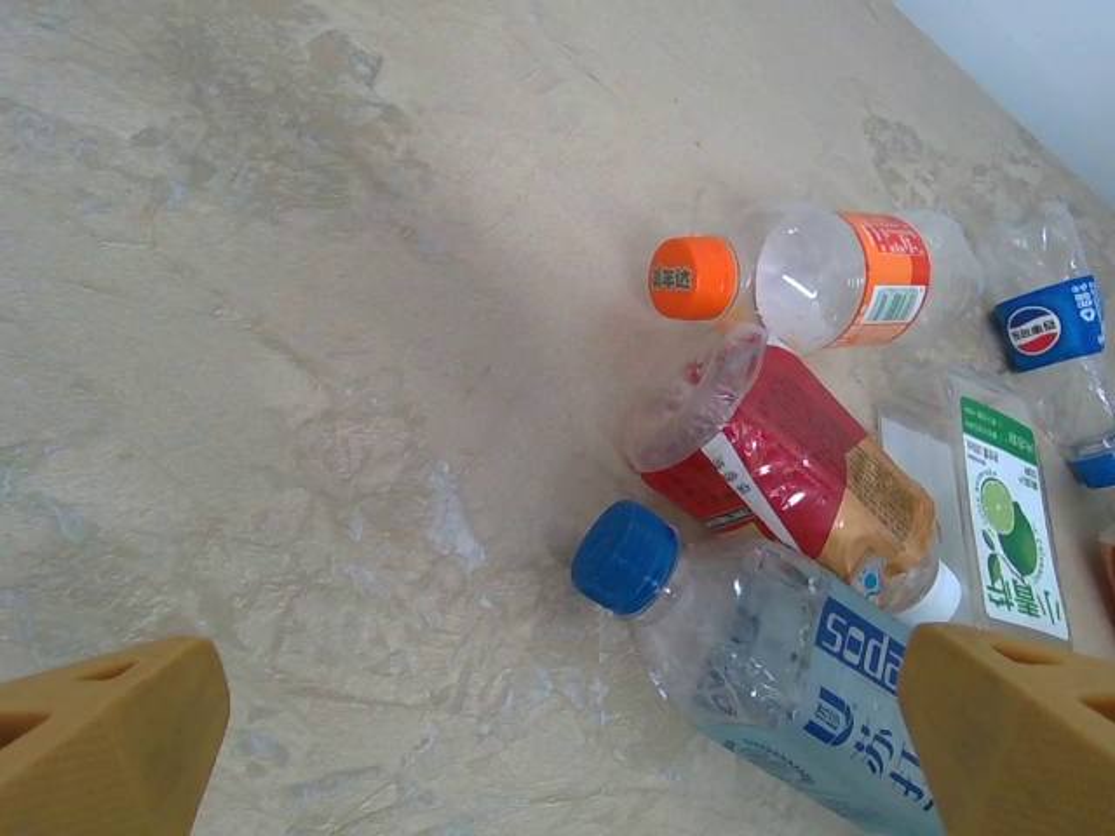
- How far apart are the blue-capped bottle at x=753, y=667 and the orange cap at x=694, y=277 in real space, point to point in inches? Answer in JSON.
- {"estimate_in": 5.0}
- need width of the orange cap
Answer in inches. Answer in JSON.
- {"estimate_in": 1.3}
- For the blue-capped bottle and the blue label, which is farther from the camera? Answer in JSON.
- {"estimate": "blue label"}
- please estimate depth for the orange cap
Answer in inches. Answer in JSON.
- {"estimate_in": 9.3}
